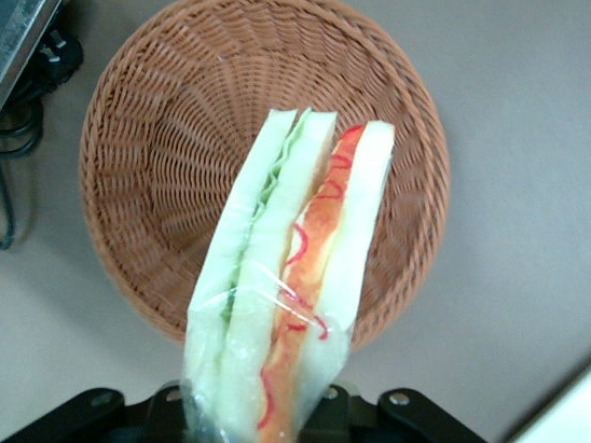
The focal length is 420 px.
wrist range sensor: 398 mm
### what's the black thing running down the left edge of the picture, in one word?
cable

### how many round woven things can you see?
just one

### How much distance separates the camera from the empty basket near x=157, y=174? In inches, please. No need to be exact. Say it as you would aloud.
Fifteen inches.

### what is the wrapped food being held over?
a wicker basket

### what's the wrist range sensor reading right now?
the wrist range sensor reads 398 mm.

